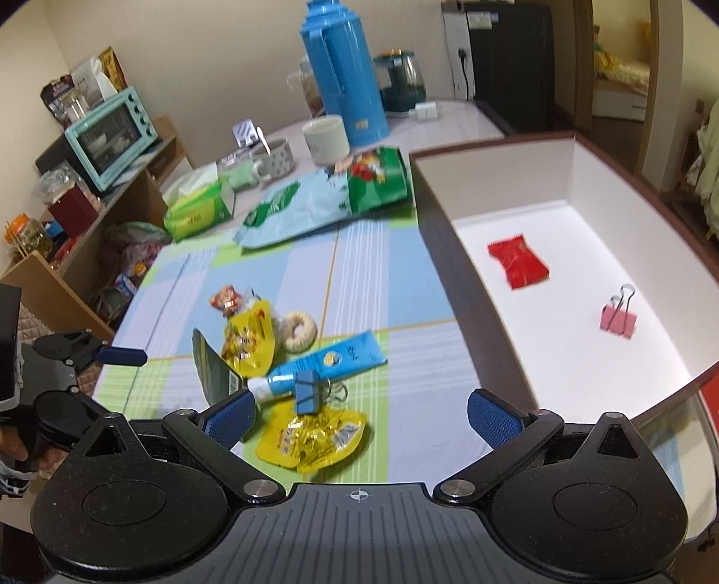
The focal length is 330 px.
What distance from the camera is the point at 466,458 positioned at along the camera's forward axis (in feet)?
0.840

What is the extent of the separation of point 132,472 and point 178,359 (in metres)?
0.402

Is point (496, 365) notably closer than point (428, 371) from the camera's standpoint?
Yes

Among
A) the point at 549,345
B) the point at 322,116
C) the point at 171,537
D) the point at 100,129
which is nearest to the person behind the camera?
the point at 171,537

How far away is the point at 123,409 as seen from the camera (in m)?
0.372

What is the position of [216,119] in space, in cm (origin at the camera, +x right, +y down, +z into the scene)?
(-59.9, -81.2, 117.1)

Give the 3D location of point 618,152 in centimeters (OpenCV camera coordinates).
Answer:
(190.5, -116.3, 169.9)

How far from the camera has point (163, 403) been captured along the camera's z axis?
36.3 cm

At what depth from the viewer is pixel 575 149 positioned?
34.6 cm

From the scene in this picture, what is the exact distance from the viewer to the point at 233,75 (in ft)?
3.364

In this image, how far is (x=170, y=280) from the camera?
1.711ft

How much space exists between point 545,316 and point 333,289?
0.818 feet

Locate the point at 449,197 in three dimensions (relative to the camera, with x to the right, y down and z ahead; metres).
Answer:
(0.117, -0.145, 0.404)

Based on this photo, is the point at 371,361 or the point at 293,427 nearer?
the point at 293,427

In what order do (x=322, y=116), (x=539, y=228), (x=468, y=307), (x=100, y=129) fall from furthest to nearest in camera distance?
(x=100, y=129), (x=322, y=116), (x=539, y=228), (x=468, y=307)

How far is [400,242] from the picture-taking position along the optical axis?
43.5 cm

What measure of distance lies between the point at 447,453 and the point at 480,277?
0.151 meters

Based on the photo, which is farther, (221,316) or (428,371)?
(221,316)

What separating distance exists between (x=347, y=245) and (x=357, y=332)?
147 millimetres

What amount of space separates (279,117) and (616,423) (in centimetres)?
144.7

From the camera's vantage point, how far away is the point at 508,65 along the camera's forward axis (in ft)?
2.424

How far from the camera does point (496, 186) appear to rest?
39.5 cm

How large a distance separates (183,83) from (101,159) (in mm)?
461
